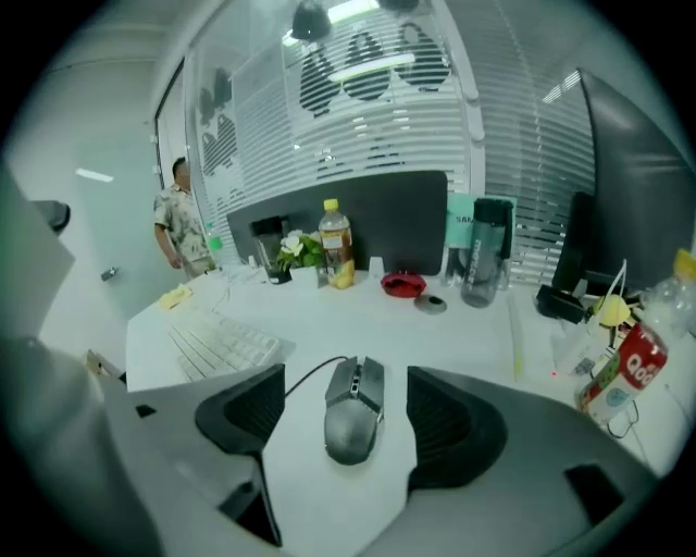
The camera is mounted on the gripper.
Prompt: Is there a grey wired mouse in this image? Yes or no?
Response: yes

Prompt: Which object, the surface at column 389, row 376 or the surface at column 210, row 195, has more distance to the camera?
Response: the surface at column 210, row 195

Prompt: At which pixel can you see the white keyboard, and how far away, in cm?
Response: column 222, row 346, 22.0 cm

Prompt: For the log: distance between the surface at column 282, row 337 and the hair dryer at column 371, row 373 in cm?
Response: not in view

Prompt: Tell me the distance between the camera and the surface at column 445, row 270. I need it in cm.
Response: 35.8 cm

